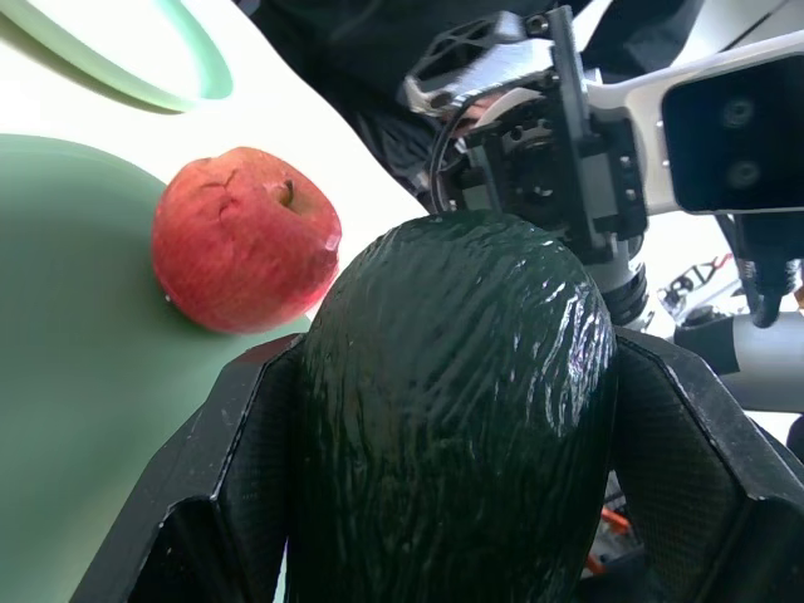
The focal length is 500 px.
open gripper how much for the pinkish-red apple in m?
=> ~0.072 m.
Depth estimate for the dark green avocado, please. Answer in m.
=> ~0.066 m.
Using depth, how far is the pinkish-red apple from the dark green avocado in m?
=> ~0.135 m.
